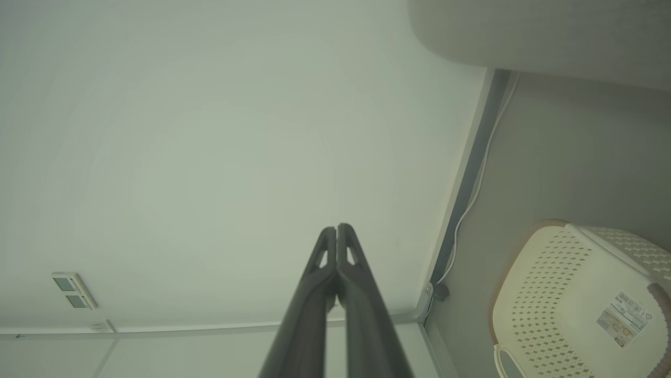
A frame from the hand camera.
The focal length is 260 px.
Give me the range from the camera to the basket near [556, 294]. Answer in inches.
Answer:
19.0 in
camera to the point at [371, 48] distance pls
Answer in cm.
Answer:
61.9 cm
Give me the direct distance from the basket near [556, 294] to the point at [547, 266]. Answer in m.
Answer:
0.087 m
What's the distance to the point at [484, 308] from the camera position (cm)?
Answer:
74.5 cm
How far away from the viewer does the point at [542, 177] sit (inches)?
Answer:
22.1 in
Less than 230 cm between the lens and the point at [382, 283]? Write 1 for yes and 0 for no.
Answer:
1
